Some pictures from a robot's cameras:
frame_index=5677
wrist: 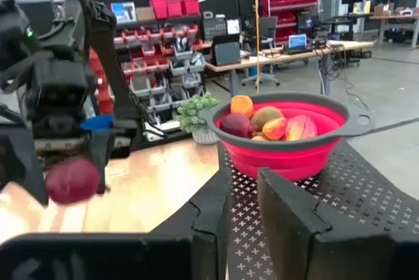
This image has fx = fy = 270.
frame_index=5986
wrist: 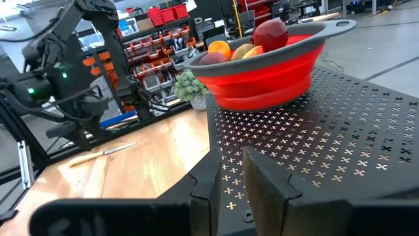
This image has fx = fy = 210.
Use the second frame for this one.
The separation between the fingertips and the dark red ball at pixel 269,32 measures 23.9cm.
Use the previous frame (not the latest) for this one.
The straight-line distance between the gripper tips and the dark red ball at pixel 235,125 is 26.0cm.
